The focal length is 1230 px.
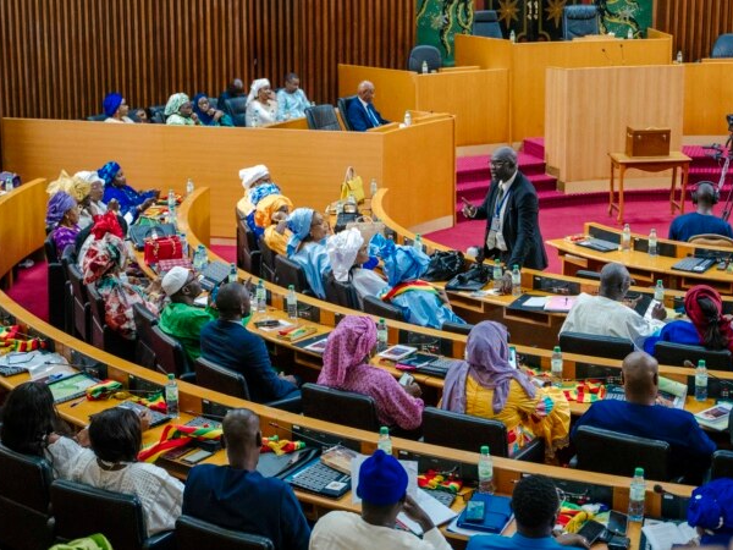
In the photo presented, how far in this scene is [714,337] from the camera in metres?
6.53

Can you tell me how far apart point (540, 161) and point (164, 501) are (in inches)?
441

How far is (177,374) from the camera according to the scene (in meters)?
6.97

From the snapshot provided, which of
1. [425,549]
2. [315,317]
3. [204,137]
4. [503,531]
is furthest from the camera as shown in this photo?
[204,137]

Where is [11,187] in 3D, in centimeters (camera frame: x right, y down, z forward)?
(-335, -83, 1168)

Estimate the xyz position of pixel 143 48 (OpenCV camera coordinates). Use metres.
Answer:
(-2.73, -2.78, 15.10)

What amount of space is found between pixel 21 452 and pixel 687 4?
14763 millimetres

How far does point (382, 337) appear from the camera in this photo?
7211mm

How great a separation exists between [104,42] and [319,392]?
10.00m

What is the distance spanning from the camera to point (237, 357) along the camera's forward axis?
20.9 ft

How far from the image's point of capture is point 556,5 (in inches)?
709

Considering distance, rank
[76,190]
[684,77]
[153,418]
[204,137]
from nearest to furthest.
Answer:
1. [153,418]
2. [76,190]
3. [204,137]
4. [684,77]

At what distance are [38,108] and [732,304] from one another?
9.07m

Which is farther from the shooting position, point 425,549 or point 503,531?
point 503,531

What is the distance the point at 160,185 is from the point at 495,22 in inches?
255

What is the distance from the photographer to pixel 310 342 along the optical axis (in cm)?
737

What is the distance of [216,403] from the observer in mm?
5757

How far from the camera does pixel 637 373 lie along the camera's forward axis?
5.11m

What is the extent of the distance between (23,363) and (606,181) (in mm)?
9427

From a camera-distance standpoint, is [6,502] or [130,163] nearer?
[6,502]

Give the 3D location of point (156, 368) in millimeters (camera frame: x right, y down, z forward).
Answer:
(-1268, 566, 7458)

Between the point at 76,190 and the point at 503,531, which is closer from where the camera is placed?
the point at 503,531

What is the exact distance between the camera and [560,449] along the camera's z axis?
18.9 ft
